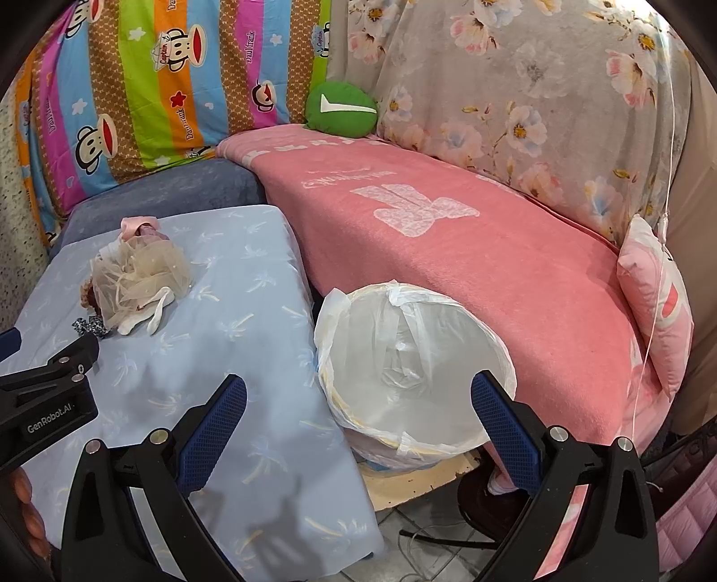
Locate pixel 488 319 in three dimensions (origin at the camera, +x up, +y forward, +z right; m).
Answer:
(-0.026, 0.359, 0.178)

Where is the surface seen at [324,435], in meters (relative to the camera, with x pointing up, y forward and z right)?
(-0.130, 0.246, -0.035)

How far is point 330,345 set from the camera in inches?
11.90

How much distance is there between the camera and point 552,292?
404 millimetres

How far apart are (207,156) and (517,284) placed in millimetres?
1225

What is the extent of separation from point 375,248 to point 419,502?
872 mm

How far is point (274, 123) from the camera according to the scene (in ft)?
3.445

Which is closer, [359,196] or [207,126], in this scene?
[359,196]

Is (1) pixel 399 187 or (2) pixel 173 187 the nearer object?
(1) pixel 399 187

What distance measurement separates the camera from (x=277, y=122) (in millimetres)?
1053

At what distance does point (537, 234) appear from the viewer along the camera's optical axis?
571mm

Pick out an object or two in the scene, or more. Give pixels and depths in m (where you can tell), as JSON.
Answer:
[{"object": "bin", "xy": [412, 381], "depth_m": 0.495}, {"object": "small pink pillow", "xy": [659, 305]}]

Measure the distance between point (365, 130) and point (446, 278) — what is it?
1.089 m

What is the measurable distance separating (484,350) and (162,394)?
0.415 meters

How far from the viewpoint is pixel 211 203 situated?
731 millimetres

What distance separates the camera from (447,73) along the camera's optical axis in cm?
74.3

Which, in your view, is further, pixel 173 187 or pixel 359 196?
pixel 173 187

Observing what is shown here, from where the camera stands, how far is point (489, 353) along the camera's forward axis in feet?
1.152
